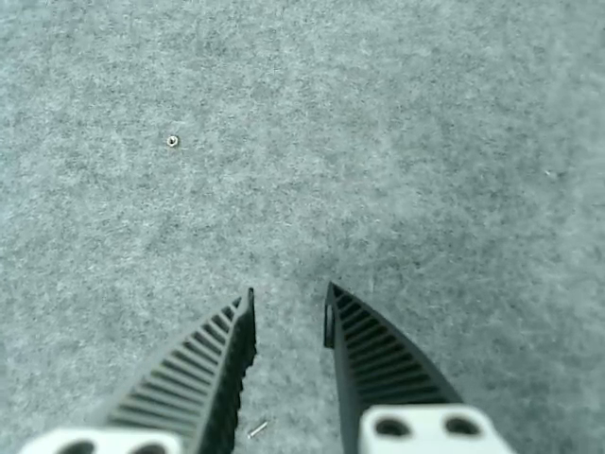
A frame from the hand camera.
Tell me the distance from the camera to the worktop near x=425, y=113. (in inches) Just the number.
7.0
How far is the worktop near x=425, y=113 located from the spot at pixel x=458, y=89 (inches)? Just the number.
0.7
How far back is the spot at pixel x=246, y=15 relative to the spot at pixel x=547, y=420, as seen by the camera (inches)? Just the number.
1.1
Report the depth value at the spot at pixel x=334, y=115. (in inches) Just the number.
7.1
Distance of the spot at pixel x=458, y=89 from the lens (inches)? Just the number.
7.0
Quick one: depth of the spot at pixel x=514, y=107 (inches)? Just the number.
6.9
Tell me the distance from the viewpoint to the spot at pixel x=114, y=220. (in inches) Just the number.
6.9
